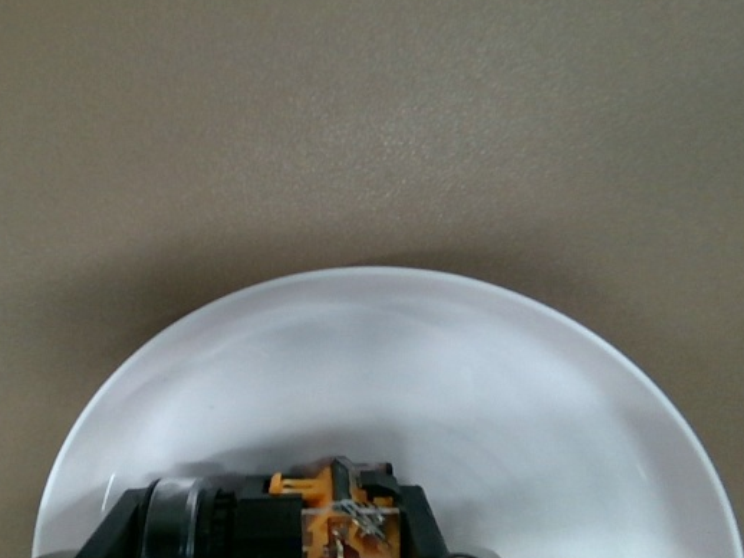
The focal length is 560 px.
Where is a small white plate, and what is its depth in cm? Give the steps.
Pixel: (550, 455)
Opposite edges: (97, 394), (719, 483)
Span in the image = sqrt((719 - 97)^2 + (483 - 394)^2) = 628 px
Actual span: about 15.8 cm
Depth = focal length * actual span / span in the image = 560 * 15.8 / 628 = 14.1 cm
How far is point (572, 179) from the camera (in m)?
0.14
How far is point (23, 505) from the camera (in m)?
0.17
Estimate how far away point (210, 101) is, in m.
0.15
